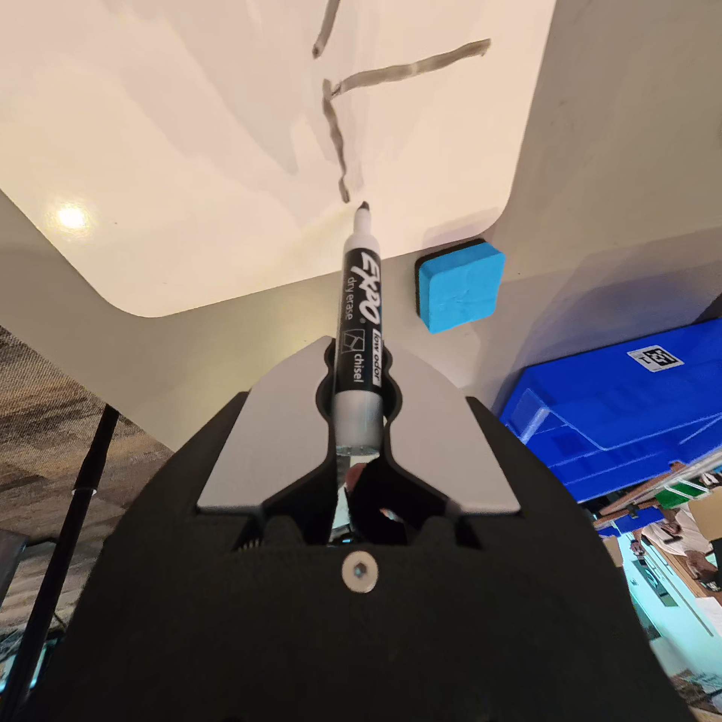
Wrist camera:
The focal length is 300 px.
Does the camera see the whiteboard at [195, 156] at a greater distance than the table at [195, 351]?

nope

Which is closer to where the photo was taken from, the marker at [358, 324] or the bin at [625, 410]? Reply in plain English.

In this photo, of the marker at [358, 324] and the bin at [625, 410], the one closer to the camera is the marker.

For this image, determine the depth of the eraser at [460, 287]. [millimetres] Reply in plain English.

In this image, the depth of the eraser at [460, 287] is roughly 191 millimeters.

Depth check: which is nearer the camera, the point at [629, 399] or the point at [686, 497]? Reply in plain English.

Of the point at [686, 497] and the point at [629, 399], the one nearer the lens is the point at [629, 399].

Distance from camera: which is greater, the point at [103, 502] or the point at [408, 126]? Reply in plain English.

Of the pair the point at [103, 502] and the point at [408, 126], the one farther out is the point at [103, 502].

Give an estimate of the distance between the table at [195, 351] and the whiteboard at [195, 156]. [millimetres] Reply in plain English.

A straight line from the table at [195, 351] to the whiteboard at [195, 156] would be 112 millimeters long.

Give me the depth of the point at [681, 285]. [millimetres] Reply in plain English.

The distance between the lens and the point at [681, 285] is 290 millimeters.

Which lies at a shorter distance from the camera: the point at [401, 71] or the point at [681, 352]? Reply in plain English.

Between the point at [401, 71] and the point at [681, 352], the one more in the foreground is the point at [401, 71].

